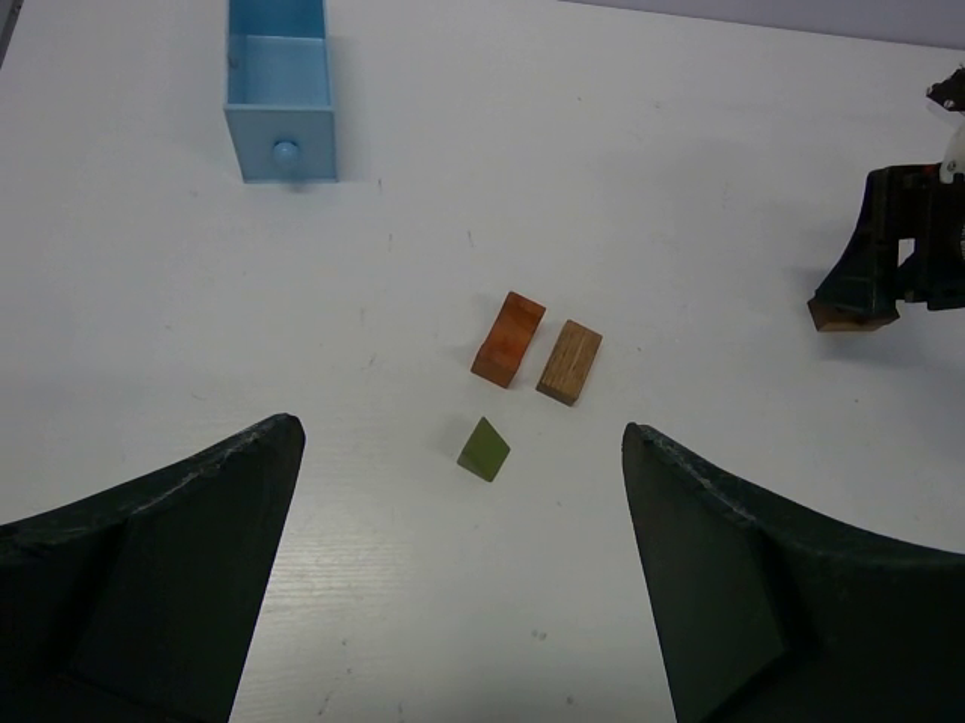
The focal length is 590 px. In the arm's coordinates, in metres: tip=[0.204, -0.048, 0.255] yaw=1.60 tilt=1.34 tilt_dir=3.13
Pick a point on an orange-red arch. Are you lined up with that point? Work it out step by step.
Orange-red arch: at (508, 338)
Spot straight below the gripper: (396, 565)
Offset right in the image: about 0.069 m
Offset up in the image: about 0.158 m
Image right, in the arm's axes = (cos(yaw), sin(yaw)) = (cos(1.60), sin(1.60)) = (-0.029, 1.000)
Image up, in the arm's axes = (-sin(yaw), cos(yaw)) = (-1.000, -0.029)
Move = offset right * image right + offset up * image up = 0.069 * (-0.029, 1.000) + 0.158 * (-1.000, -0.029) = (-0.160, 0.064) m
New position = tip + move = (0.204, -0.048) + (-0.160, 0.064) = (0.044, 0.016) m
Length of the move = sqrt((-0.160)^2 + 0.064^2) = 0.172 m
Lined up (within 0.02 m)? 0.172 >= 0.02, so no
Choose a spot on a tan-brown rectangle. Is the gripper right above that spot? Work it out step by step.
Tan-brown rectangle: at (570, 362)
Spot straight below the gripper: (396, 565)
Offset right in the image: about 0.114 m
Offset up in the image: about 0.144 m
Image right, in the arm's axes = (cos(yaw), sin(yaw)) = (cos(1.60), sin(1.60)) = (-0.029, 1.000)
Image up, in the arm's axes = (-sin(yaw), cos(yaw)) = (-1.000, -0.029)
Move = offset right * image right + offset up * image up = 0.114 * (-0.029, 1.000) + 0.144 * (-1.000, -0.029) = (-0.147, 0.110) m
New position = tip + move = (0.204, -0.048) + (-0.147, 0.110) = (0.057, 0.062) m
Length of the move = sqrt((-0.147)^2 + 0.110^2) = 0.184 m
Lined up (within 0.02 m)? 0.184 >= 0.02, so no
